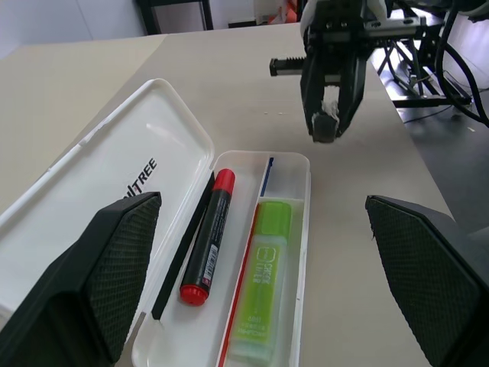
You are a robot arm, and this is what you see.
[INFO] the red marker seen at column 201, row 267 range from camera: 0.19 meters
